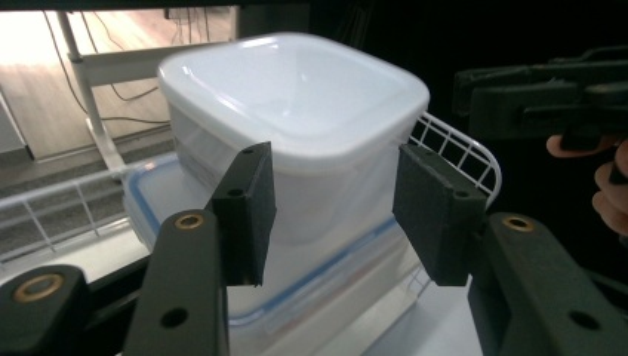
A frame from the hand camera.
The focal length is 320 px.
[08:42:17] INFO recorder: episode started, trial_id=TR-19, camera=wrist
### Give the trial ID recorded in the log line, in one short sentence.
The trial ID is TR-19.

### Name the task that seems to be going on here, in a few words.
Gripping a plastic container

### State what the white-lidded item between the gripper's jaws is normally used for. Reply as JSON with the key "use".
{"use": "storing food"}

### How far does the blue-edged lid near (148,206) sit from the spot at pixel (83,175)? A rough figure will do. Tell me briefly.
roughly 59 in

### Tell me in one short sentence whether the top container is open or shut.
The top container is shut.

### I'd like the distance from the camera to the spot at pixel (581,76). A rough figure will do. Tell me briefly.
It's about 7 in away.

